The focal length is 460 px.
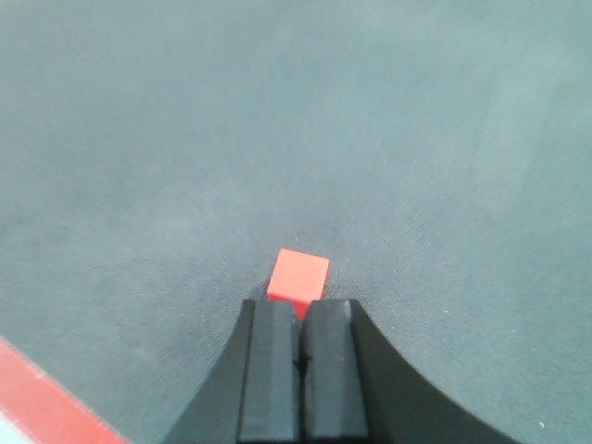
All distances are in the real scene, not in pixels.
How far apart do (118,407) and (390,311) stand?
18.7 centimetres

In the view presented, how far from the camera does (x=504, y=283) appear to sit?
13.23 inches

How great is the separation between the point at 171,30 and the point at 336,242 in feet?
1.072

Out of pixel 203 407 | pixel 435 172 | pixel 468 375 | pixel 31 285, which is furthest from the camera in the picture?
pixel 435 172

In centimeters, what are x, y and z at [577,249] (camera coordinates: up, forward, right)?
(-3.3, 35.3, 21.6)

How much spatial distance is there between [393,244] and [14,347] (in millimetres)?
274

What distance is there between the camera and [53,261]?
34.4cm

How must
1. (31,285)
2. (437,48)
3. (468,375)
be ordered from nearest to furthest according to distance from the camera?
(468,375) → (31,285) → (437,48)

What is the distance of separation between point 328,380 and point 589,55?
547 millimetres

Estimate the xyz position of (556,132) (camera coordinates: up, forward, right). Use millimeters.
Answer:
(68, 427, 241)

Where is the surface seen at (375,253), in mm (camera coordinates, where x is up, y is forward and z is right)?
(-36, 349, 61)

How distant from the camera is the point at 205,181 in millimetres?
388

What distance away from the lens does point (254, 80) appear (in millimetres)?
469

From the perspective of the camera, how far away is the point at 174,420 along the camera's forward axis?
27.9 centimetres

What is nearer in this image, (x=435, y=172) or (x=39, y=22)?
(x=435, y=172)

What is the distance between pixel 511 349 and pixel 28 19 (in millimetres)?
587

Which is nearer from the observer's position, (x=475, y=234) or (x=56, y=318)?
(x=56, y=318)

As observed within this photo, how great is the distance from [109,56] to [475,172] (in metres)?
0.386

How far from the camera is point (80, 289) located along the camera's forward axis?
0.330m

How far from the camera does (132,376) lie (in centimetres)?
29.5

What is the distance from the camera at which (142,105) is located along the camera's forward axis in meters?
0.444

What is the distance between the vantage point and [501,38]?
0.512 meters
